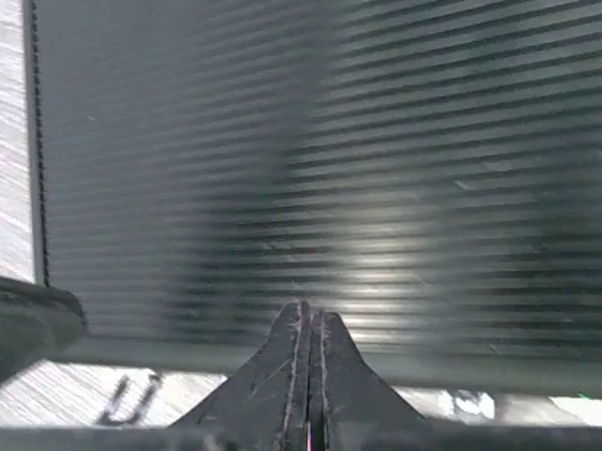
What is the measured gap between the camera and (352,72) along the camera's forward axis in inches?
8.37

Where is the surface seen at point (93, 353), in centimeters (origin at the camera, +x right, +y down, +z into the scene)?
(-9.1, 5.7, 28.0)

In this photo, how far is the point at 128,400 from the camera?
357mm

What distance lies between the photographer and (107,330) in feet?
0.899

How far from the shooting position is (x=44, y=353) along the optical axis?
22.4 centimetres

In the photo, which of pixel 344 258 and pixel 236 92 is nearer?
pixel 344 258

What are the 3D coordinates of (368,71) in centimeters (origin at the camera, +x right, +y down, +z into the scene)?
(2.2, -5.1, 20.9)

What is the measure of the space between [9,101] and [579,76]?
0.361m

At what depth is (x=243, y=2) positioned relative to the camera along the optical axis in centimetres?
23.6

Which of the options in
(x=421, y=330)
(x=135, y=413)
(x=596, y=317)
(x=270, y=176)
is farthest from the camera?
(x=135, y=413)

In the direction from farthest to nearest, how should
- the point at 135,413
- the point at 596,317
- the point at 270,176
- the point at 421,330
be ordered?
the point at 135,413 → the point at 270,176 → the point at 421,330 → the point at 596,317

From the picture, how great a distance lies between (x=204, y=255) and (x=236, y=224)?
0.77 inches

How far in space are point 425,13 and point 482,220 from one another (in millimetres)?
67

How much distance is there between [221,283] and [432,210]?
87 millimetres

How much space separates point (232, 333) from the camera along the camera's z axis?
238 mm

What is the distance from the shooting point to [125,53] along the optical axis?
26.8cm

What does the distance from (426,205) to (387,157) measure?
0.83 inches

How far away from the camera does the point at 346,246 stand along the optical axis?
213mm

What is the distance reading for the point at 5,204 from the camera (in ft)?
1.377

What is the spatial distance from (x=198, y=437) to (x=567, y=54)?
17.4cm

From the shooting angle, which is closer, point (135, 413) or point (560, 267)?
point (560, 267)

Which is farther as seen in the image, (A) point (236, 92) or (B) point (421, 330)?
(A) point (236, 92)

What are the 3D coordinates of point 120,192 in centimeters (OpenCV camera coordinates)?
(-7.6, -1.4, 27.0)
